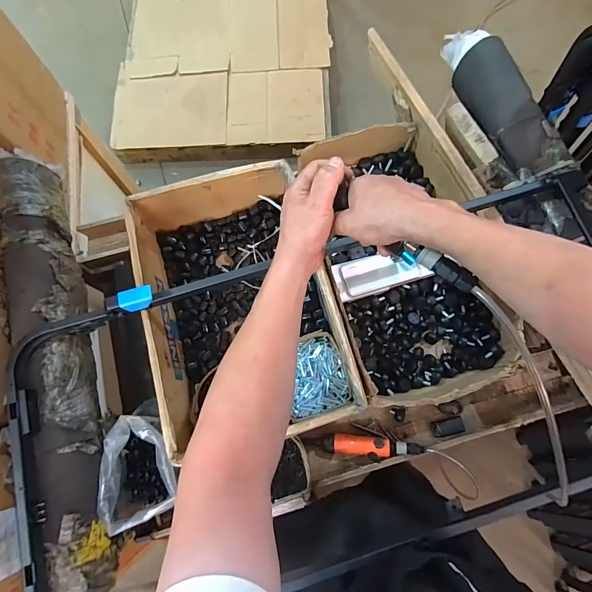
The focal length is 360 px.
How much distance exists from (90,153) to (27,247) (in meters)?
0.591

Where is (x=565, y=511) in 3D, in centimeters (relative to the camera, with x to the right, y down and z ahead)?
(85.7, 68.5, 115.9)

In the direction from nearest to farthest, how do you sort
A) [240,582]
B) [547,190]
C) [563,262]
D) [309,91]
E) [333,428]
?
[240,582] < [563,262] < [547,190] < [333,428] < [309,91]

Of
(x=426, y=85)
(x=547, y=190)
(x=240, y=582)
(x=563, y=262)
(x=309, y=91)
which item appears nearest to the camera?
(x=240, y=582)

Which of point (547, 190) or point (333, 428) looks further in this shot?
point (333, 428)

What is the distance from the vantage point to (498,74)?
767mm

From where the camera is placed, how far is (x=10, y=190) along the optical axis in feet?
2.361

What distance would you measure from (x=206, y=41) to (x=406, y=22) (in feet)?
3.693

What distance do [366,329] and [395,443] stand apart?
24.4 centimetres

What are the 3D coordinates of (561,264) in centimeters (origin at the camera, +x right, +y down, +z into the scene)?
(22.2, -2.6, 30.5)

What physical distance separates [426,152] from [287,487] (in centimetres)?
78.0

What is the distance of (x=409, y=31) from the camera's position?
2022 millimetres

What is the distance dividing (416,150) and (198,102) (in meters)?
1.243

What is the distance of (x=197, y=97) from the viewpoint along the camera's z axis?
1.711m

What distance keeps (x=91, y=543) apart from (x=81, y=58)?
2439mm

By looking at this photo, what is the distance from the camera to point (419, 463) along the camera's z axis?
1254 mm

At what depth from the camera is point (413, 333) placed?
0.797 meters

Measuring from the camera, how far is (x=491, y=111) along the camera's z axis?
786 mm

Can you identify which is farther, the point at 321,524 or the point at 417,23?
the point at 417,23

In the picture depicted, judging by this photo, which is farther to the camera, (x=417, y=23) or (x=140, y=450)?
(x=417, y=23)

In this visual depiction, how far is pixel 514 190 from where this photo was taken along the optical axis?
69.5 centimetres

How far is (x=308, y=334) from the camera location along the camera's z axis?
0.764 meters

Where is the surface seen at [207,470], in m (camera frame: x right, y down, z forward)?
(-0.079, 0.157, 0.327)
